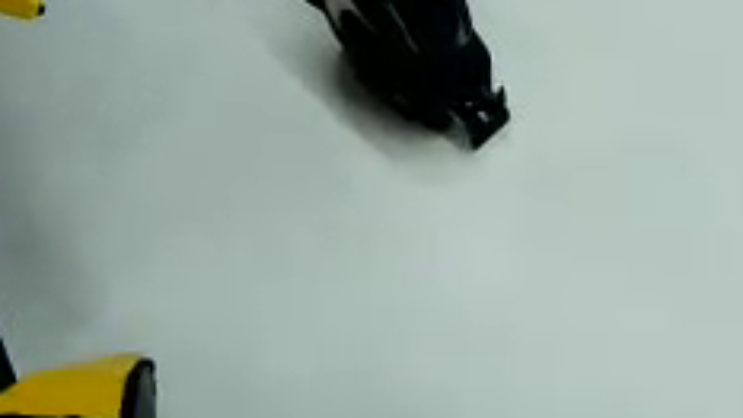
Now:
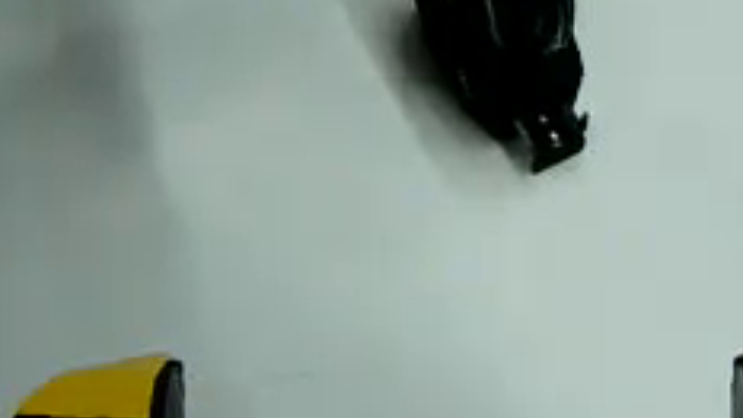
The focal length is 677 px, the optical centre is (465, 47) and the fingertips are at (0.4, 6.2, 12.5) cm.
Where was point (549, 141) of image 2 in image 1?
[479, 120]
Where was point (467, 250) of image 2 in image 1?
[434, 226]
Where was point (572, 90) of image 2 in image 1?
[485, 73]
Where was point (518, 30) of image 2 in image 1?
[428, 35]
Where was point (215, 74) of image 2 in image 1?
[187, 148]
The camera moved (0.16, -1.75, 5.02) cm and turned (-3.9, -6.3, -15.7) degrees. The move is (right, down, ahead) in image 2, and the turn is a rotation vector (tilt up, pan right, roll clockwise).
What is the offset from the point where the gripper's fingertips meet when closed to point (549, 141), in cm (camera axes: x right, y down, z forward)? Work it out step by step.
Same point in image 1: (479, 120)
Lens distortion: small
Corrected for the turn = (479, 120) rotated by (3.9, 6.3, 15.7) degrees = (539, 86)
Disparity in y = 86 - 141 = -55 px
Pixels from centre = 86 - 47 = 39 px
Depth = (focal length * move down - pixels from centre * move ahead) / disparity = (677 * (-1.75) - 39 * 5.02) / (-55) = (-1184.75 - 195.78) / (-55) = -1380.53 / (-55) = 25.1 cm
Right of the camera = (x - centre x) * depth / focal length = (549 - 465) * 25.1 / 677 = 3.1 cm
Down from the camera = (y - centre y) * depth / focal length = (141 - 47) * 25.1 / 677 = 3.5 cm
From the fingertips = (right, down, depth) - fingertips = (3.1, 3.5, 25.1) - (0.4, 6.2, 12.5) = (2.7, -2.7, 12.6) cm
Between the fingers? no
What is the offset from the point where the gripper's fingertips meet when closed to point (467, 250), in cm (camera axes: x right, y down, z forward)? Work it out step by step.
Same point in image 1: (434, 226)
Lens distortion: small
Corrected for the turn = (434, 226) rotated by (3.9, 6.3, 15.7) degrees = (467, 173)
Disparity in y = 173 - 250 = -77 px
Pixels from centre = 173 - 47 = 126 px
Depth = (focal length * move down - pixels from centre * move ahead) / disparity = (677 * (-1.75) - 126 * 5.02) / (-77) = (-1184.75 - 632.52) / (-77) = -1817.27 / (-77) = 23.6 cm
Right of the camera ~ 0.1 cm
Down from the camera ~ 7.3 cm
From the fingertips = (right, down, depth) - fingertips = (0.1, 7.3, 23.6) - (0.4, 6.2, 12.5) = (-0.3, 1.1, 11.1) cm
Between the fingers? no
